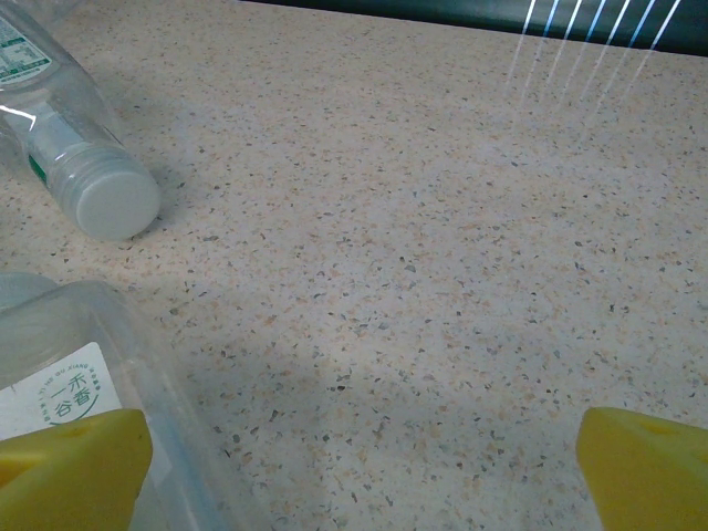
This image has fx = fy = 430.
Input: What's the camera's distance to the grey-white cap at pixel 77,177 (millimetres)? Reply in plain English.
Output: The depth is 186 millimetres.
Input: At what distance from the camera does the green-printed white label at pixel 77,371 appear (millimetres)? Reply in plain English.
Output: It's 119 millimetres away.
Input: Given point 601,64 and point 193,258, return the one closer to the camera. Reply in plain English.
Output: Point 193,258.
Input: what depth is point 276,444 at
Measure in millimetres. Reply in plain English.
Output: Somewhere near 158 millimetres.
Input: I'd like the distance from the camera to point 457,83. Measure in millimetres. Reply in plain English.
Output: Its depth is about 318 millimetres.
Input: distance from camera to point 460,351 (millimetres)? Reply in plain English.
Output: Point 460,351 sits about 183 millimetres away.
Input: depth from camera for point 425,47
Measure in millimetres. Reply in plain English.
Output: Point 425,47 sits about 351 millimetres away.
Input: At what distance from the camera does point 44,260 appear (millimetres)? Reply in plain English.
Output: I'd estimate 208 millimetres.
